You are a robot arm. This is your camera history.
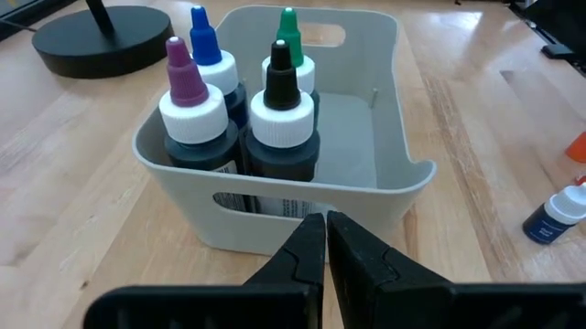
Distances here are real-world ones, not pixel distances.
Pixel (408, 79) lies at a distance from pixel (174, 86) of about 278 mm.
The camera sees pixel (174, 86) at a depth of 125 mm.
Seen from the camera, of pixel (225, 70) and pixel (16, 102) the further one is pixel (16, 102).
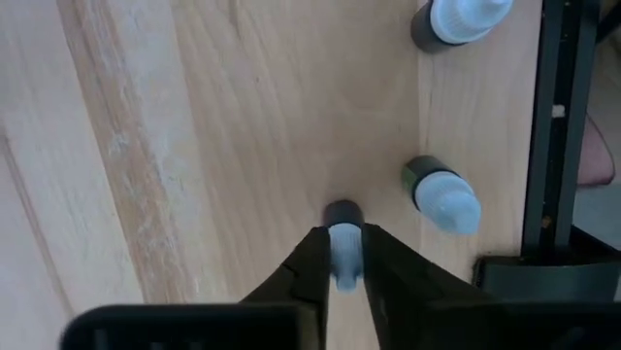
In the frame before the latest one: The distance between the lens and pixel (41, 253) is 182 mm.
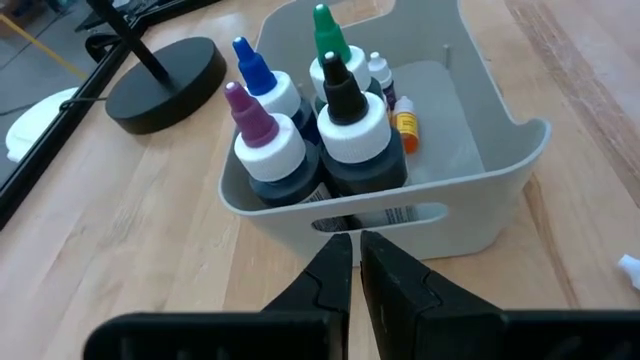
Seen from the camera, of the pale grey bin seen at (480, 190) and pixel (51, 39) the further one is pixel (51, 39).
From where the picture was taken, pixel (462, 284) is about 169 mm away.
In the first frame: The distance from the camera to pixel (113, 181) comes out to 224 mm.
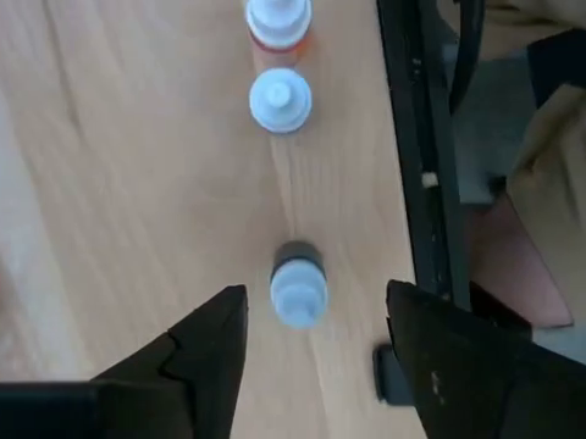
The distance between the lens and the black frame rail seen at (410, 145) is 140 mm.
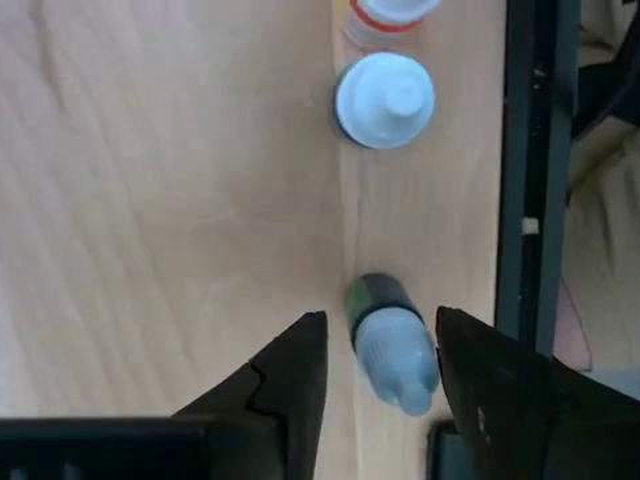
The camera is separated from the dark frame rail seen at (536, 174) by 115 mm.
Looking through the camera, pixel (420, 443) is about 134 mm away.
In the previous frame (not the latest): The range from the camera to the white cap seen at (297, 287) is 112 mm.
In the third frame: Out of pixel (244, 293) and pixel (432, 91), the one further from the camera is pixel (432, 91).
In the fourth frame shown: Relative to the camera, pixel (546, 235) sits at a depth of 398 mm.
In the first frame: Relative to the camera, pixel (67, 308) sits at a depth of 161 mm.
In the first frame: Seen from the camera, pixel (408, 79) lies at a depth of 329 mm.
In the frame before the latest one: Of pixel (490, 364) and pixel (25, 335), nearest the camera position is pixel (490, 364).
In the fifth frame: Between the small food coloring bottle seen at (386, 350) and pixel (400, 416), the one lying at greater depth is pixel (400, 416).
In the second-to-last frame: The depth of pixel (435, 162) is 144 mm.
